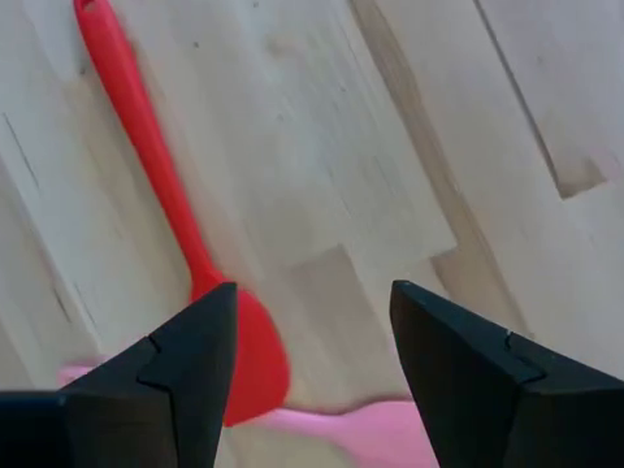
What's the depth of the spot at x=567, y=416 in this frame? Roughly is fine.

The camera is 0.05 meters from the spot at x=567, y=416.

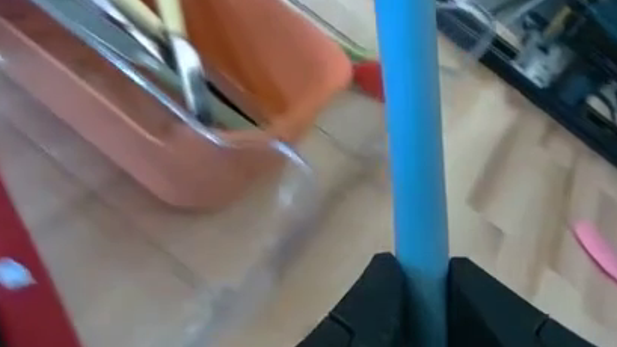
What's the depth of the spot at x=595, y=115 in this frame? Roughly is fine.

The camera is 0.59 meters from the spot at x=595, y=115.

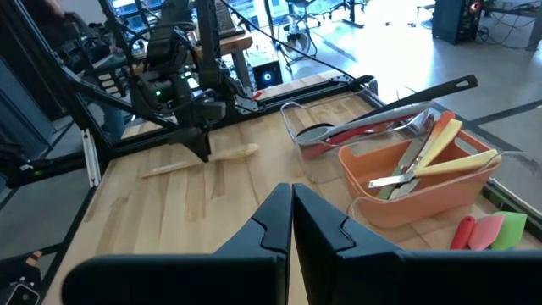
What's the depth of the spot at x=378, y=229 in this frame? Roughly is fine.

The camera is 0.42 meters from the spot at x=378, y=229.

